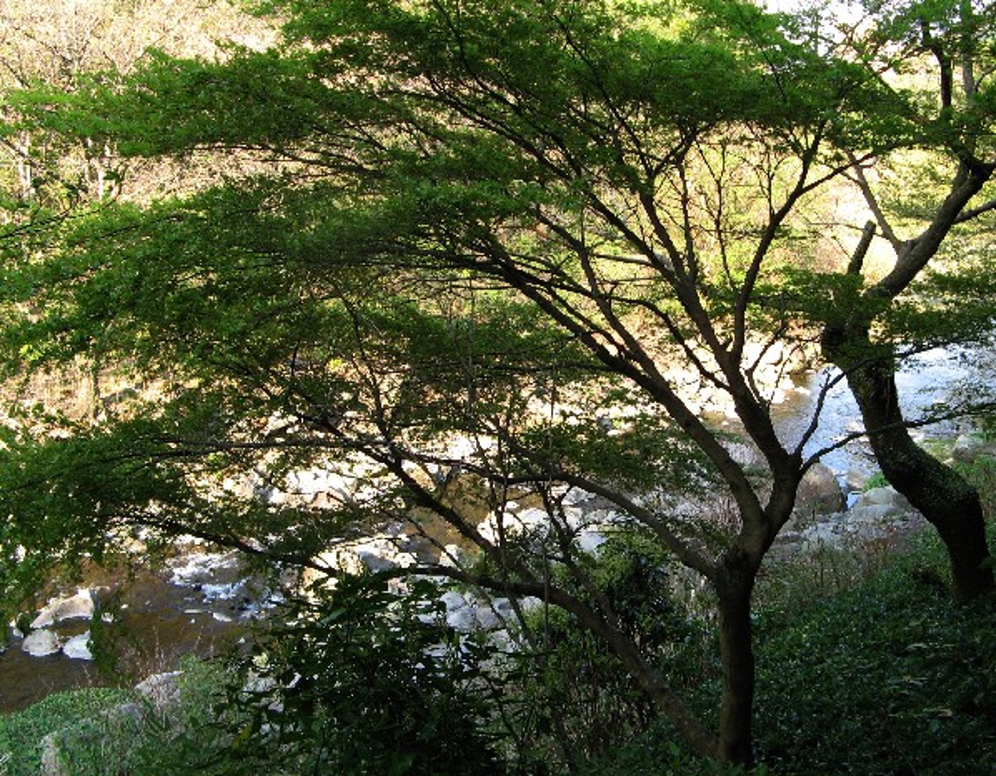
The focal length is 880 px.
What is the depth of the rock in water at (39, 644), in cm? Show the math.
Opposite edges: (21, 644), (61, 644)
Real size ≈ 37.7 cm
Size in pixels = 61 − 21 = 40 px
Depth = focal length × real size / size in pixels = 880 × 37.7 / 40 = 829.4 cm
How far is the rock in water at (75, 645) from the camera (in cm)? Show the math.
Opposite edges: (62, 652), (91, 652)
Real size ≈ 27.4 cm
Size in pixels = 91 − 62 = 29 px
Depth = focal length × real size / size in pixels = 880 × 27.4 / 29 = 831.4 cm
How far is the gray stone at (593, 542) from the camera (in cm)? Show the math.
Opposite edges: (600, 532), (583, 550)
Real size ≈ 29.3 cm
Size in pixels = √((600 − 583)² + (550 − 532)²) = 25 px
Depth = focal length × real size / size in pixels = 880 × 29.3 / 25 = 1031.4 cm
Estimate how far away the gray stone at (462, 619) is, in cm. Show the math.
Opposite edges: (446, 620), (477, 620)
Real size ≈ 29.8 cm
Size in pixels = 477 − 446 = 31 px
Depth = focal length × real size / size in pixels = 880 × 29.8 / 31 = 845.9 cm
